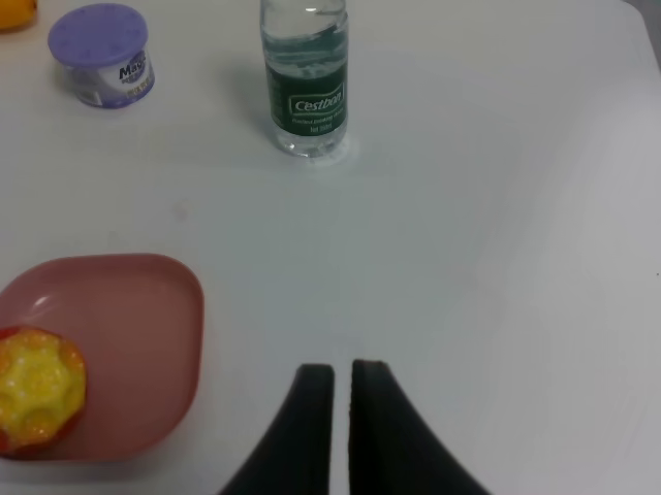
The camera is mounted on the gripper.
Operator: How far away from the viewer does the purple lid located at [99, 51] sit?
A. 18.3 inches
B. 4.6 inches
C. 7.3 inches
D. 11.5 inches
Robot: A
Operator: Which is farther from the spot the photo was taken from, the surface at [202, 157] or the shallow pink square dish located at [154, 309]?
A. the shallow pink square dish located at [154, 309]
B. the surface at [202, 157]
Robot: B
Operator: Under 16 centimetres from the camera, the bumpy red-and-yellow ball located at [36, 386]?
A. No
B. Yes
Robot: A
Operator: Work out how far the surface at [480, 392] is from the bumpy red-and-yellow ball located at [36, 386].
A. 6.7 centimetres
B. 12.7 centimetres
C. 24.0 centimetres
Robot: C
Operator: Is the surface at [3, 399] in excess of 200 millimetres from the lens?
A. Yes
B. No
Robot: A
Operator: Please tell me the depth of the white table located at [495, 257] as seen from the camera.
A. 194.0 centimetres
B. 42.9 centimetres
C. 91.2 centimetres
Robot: B
